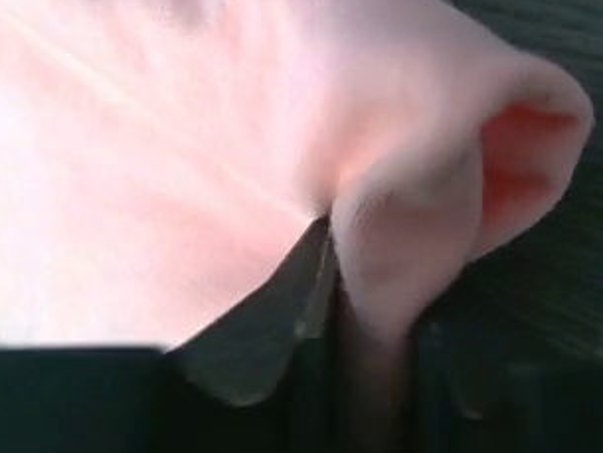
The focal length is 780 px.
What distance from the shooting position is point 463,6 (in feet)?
0.416

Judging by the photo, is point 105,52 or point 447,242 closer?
point 447,242

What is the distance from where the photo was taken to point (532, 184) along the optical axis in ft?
0.375

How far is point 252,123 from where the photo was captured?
0.151 metres

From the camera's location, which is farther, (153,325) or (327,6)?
(153,325)

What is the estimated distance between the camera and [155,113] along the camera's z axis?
17.9 cm

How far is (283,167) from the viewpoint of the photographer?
0.465ft

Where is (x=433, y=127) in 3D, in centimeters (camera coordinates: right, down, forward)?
(1.8, -1.3, 10.4)

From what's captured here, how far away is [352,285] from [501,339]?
0.023 m

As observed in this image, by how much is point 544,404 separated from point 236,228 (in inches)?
5.48

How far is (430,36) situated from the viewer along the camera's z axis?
0.364 ft

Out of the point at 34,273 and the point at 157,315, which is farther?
the point at 34,273

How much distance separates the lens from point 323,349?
90 millimetres

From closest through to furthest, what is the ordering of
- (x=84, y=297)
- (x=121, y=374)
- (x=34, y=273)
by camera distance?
(x=121, y=374), (x=84, y=297), (x=34, y=273)

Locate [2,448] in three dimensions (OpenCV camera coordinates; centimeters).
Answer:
(-1.2, 0.9, 3.5)

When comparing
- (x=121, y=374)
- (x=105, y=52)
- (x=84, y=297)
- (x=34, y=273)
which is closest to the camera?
(x=121, y=374)

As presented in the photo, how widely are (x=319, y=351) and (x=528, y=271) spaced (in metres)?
0.061

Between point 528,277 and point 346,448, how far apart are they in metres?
0.050

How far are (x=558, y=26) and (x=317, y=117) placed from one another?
0.041m

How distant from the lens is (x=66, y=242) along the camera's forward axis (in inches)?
9.26

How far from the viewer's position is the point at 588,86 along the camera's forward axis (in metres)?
0.113

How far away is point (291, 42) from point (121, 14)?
0.172ft

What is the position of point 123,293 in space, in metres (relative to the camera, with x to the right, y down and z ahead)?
(-0.047, 0.017, 0.217)
